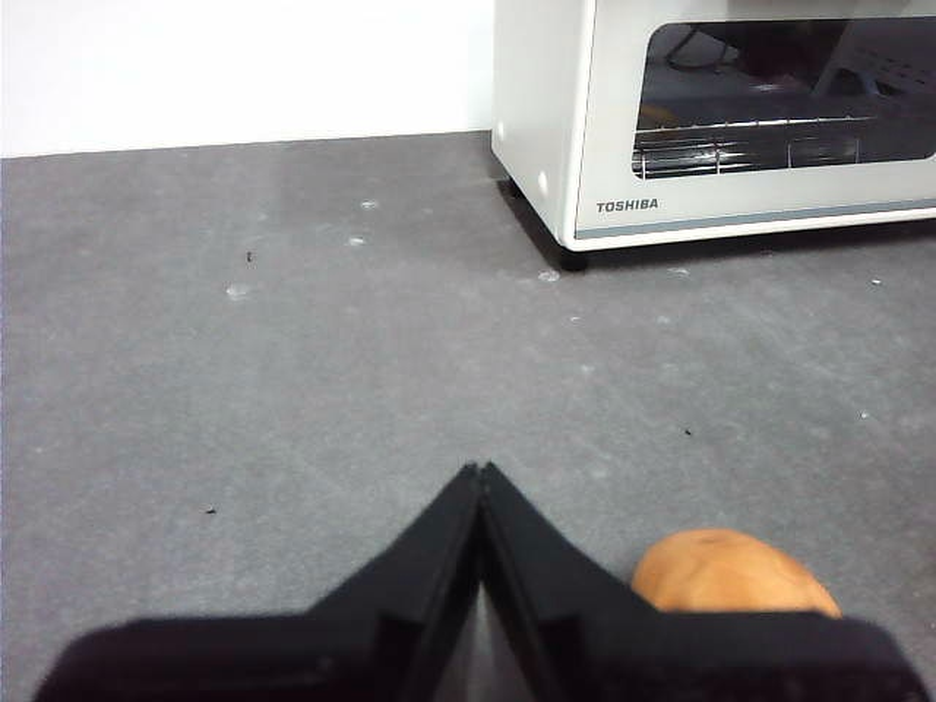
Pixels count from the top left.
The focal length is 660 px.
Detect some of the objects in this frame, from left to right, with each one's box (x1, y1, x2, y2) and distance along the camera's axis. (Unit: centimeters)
- white toaster oven: [491, 0, 936, 252], 39.0 cm
- orange bread roll: [632, 529, 841, 617], 19.2 cm

